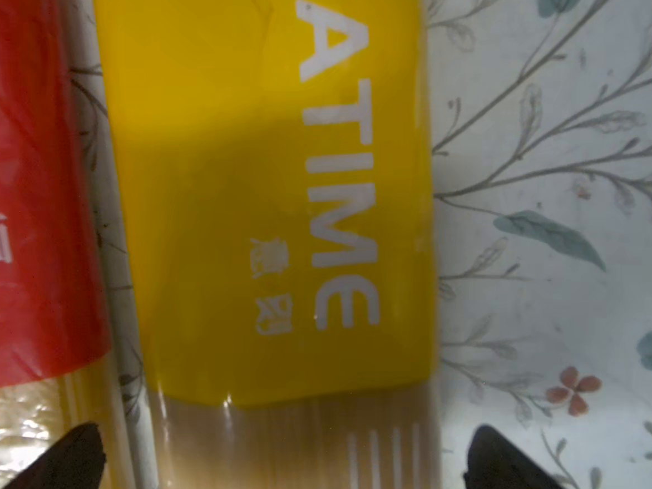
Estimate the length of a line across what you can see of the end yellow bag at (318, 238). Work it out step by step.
Real span: about 7.5 cm
Edge pixels: (129, 247), (431, 234)
Span in the image = sqrt((431 - 129)^2 + (247 - 234)^2) = 302 px
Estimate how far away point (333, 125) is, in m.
0.082
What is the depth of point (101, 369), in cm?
11.3
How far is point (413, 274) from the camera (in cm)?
8.8
